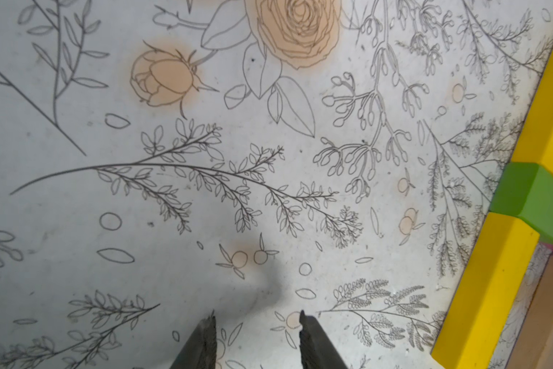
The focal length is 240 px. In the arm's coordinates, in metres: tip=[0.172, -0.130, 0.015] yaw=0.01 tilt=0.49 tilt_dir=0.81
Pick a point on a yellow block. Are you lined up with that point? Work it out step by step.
Yellow block: pixel (503, 250)
Where the gripper would land: (246, 316)
Error right in the picture: about 0.146 m
Error up in the picture: about 0.013 m
Picture right, in the arm's axes = (cos(yaw), sin(yaw)) = (cos(0.01), sin(0.01)) = (1.000, 0.010)
Picture up, in the arm's axes = (-sin(yaw), cos(yaw)) = (-0.010, 1.000)
Move = error right * picture right + error up * picture up = 0.146 * (1.000, 0.010) + 0.013 * (-0.010, 1.000) = (0.146, 0.014) m
New position = tip + move = (0.172, -0.130) + (0.146, 0.014) = (0.318, -0.116) m
Length of the move = sqrt(0.146^2 + 0.014^2) = 0.147 m
Lined up (within 0.02 m)? 0.147 >= 0.02, so no
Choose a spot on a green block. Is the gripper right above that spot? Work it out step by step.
Green block: pixel (532, 198)
Where the gripper would land: (246, 316)
Error right in the picture: about 0.162 m
Error up in the picture: about 0.040 m
Picture right, in the arm's axes = (cos(yaw), sin(yaw)) = (cos(0.01), sin(0.01)) = (1.000, 0.010)
Picture up, in the arm's axes = (-sin(yaw), cos(yaw)) = (-0.010, 1.000)
Move = error right * picture right + error up * picture up = 0.162 * (1.000, 0.010) + 0.040 * (-0.010, 1.000) = (0.162, 0.042) m
New position = tip + move = (0.172, -0.130) + (0.162, 0.042) = (0.334, -0.088) m
Length of the move = sqrt(0.162^2 + 0.042^2) = 0.167 m
Lined up (within 0.02 m)? 0.167 >= 0.02, so no
